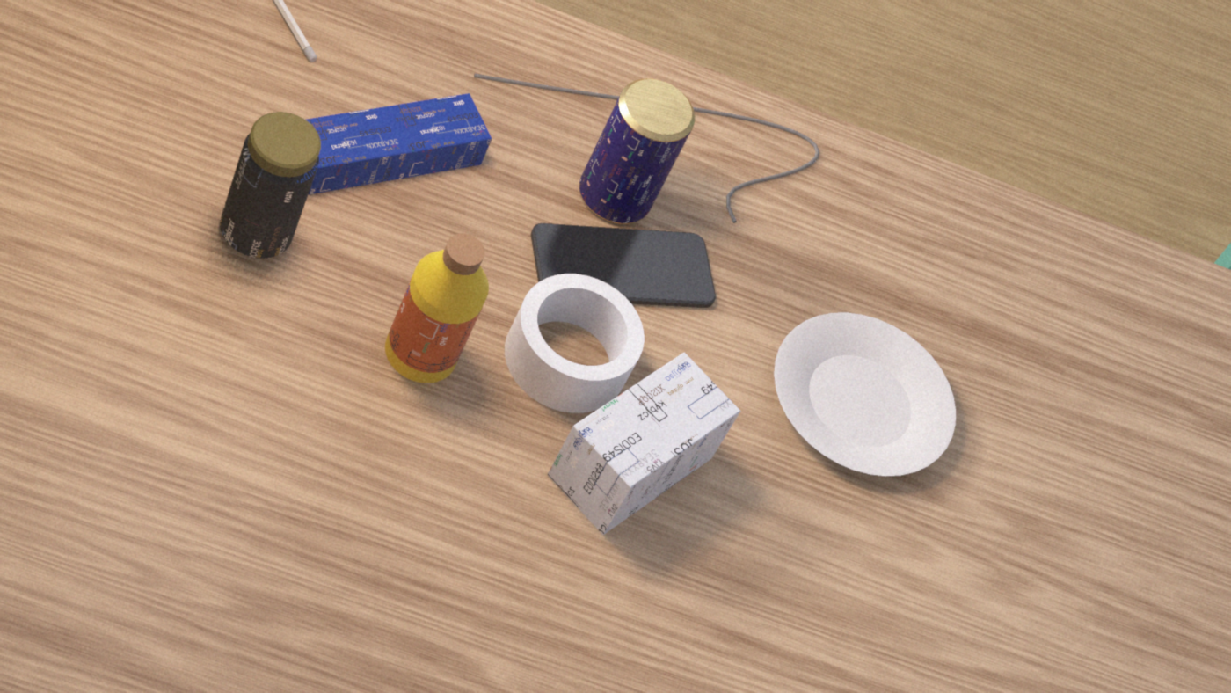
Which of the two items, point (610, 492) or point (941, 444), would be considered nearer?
point (610, 492)

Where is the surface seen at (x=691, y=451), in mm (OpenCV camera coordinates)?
(60, 82, 2096)

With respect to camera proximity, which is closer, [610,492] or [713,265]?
[610,492]

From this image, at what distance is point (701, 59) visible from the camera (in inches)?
146.52

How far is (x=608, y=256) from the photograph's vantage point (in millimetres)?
2248

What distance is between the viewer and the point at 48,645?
6.229 ft

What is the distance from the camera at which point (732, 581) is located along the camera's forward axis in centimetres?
210.8

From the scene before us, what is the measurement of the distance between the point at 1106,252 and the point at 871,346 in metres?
0.293

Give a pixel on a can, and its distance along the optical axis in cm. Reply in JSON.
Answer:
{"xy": [637, 150], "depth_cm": 220.2}

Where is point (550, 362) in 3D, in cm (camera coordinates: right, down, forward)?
(-5.1, 1.3, 211.5)

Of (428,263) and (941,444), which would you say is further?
(941,444)

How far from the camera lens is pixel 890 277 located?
2.342 meters

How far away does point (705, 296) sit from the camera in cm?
225.5

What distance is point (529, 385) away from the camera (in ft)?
7.031

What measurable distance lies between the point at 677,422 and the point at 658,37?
170.4 cm

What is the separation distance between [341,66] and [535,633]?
0.554 meters

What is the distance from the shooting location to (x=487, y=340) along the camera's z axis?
2169mm

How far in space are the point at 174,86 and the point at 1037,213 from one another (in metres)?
0.788
